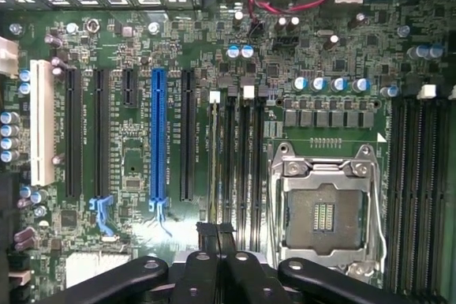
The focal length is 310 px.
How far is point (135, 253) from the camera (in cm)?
22.6
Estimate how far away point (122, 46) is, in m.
0.22
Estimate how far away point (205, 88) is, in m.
0.22
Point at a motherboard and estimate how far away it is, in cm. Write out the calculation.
Position in the image: (158, 124)
Edge pixels: (2, 156), (441, 143)
Span in the image = sqrt((441 - 2)^2 + (156 - 143)^2) = 439 px
True span ≈ 30.5 cm
Depth = focal length * true span / span in the image = 310 * 30.5 / 439 = 21.5 cm
